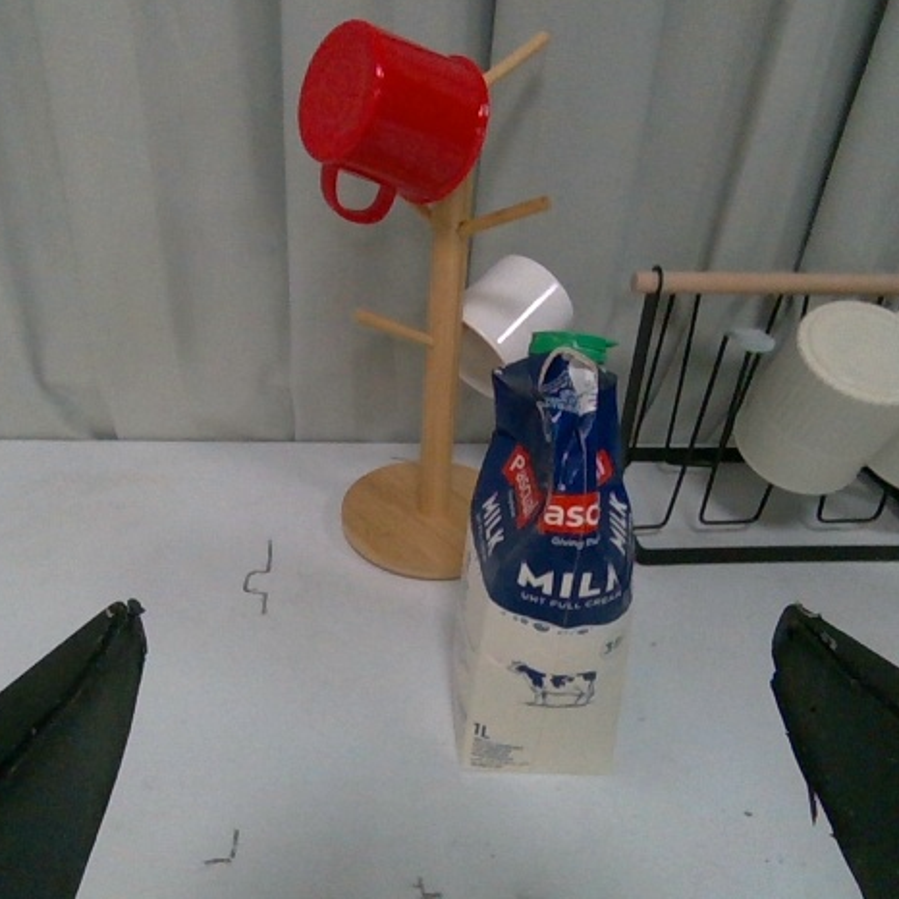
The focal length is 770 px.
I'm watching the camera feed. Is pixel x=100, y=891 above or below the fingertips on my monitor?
below
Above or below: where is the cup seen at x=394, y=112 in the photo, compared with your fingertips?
above
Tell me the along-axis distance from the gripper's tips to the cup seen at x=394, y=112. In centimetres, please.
29.7 cm
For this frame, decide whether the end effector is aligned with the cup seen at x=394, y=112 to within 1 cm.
no
